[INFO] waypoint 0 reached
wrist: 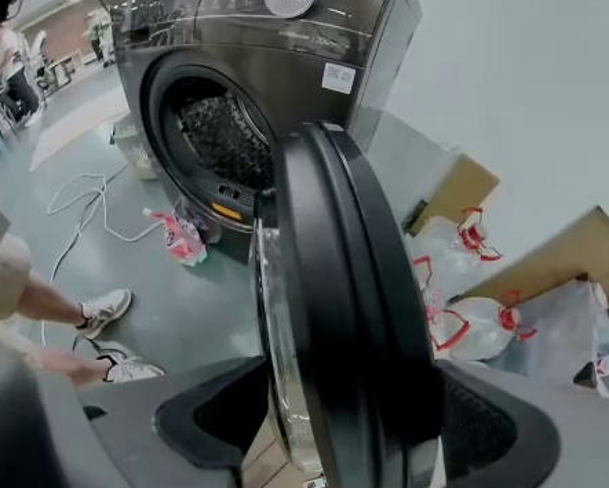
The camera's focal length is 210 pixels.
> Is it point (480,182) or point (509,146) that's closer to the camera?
Point (509,146)
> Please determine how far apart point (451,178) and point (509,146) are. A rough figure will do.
Roughly 28 cm
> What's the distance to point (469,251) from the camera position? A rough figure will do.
Roughly 52 cm
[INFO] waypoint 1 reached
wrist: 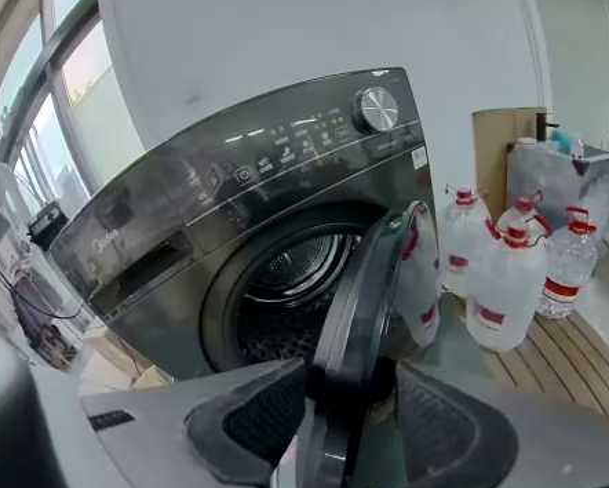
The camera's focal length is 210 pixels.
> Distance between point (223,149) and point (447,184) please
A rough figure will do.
Roughly 122 cm
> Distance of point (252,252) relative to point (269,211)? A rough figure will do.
Roughly 6 cm
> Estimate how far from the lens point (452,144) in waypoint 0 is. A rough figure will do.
Roughly 68 cm
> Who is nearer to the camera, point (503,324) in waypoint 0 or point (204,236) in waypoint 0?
Point (503,324) in waypoint 0
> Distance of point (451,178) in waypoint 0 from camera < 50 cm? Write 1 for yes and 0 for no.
0
